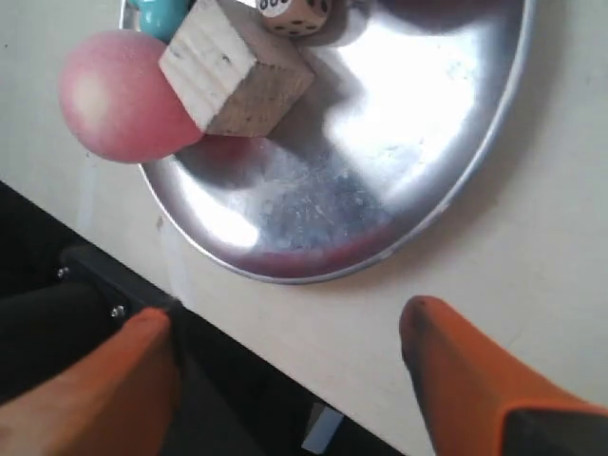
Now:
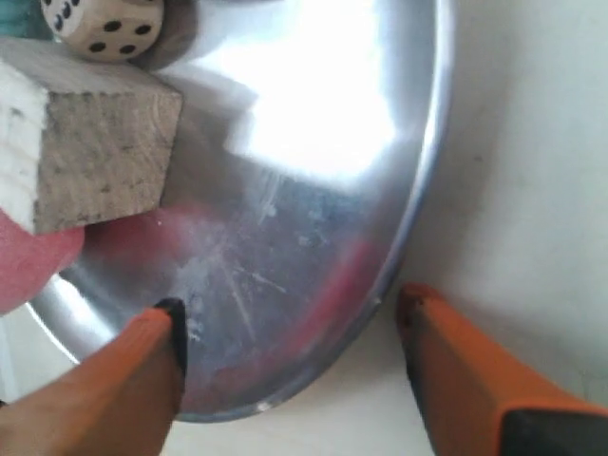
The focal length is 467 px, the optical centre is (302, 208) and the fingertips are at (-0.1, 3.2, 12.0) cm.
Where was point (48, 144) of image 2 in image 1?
[240, 87]
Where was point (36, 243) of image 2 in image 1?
[182, 131]
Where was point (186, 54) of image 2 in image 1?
[328, 45]
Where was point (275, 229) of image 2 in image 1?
[342, 186]
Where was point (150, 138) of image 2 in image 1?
[286, 97]
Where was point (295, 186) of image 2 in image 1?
[365, 167]
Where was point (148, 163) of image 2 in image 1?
[276, 110]
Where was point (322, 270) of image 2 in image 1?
[362, 222]
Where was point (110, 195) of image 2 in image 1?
[248, 122]
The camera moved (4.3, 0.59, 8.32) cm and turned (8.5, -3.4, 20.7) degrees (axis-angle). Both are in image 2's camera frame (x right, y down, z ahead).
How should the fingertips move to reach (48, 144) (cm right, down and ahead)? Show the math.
In image 1: (240, 87)
Lens distortion: small
With the camera's turn undone = (240, 87) rotated by (-8.5, 3.4, -20.7) degrees = (243, 182)
Parallax in x = 243 - 48 = 195 px
Pixels from centre = 243 - 302 = -59 px
Depth = (focal length * move right - pixels from centre * move ahead) / parallax = (467 * 4.3 - (-59) * 8.32) / 195 = (2008.1 - (-490.88)) / 195 = 2498.98 / 195 = 12.8 cm
Right of the camera = (x - centre x) * depth / focal length = (48 - 302) * 12.8 / 467 = -7.0 cm
Down from the camera = (y - centre y) * depth / focal length = (144 - 208) * 12.8 / 467 = -1.8 cm
From the fingertips = (right, down, depth) - fingertips = (-7.0, -1.8, 12.8) - (-0.1, 3.2, 12.0) = (-6.9, -5.0, 0.8) cm
If I closed now, would that point be between the fingertips? no
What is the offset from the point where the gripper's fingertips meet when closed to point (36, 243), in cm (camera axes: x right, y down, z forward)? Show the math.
In image 1: (182, 131)
Lens distortion: small
With the camera's turn undone = (182, 131) rotated by (-8.5, 3.4, -20.7) degrees = (205, 241)
Parallax in x = 205 - 36 = 169 px
Pixels from centre = 205 - 302 = -97 px
Depth = (focal length * move right - pixels from centre * move ahead) / parallax = (467 * 4.3 - (-97) * 8.32) / 169 = (2008.1 - (-807.04)) / 169 = 2815.14 / 169 = 16.7 cm
Right of the camera = (x - centre x) * depth / focal length = (36 - 302) * 16.7 / 467 = -9.5 cm
Down from the camera = (y - centre y) * depth / focal length = (243 - 208) * 16.7 / 467 = 1.3 cm
From the fingertips = (right, down, depth) - fingertips = (-9.5, 1.3, 16.7) - (-0.1, 3.2, 12.0) = (-9.4, -1.9, 4.7) cm
If I closed now, would that point be between the fingertips? no
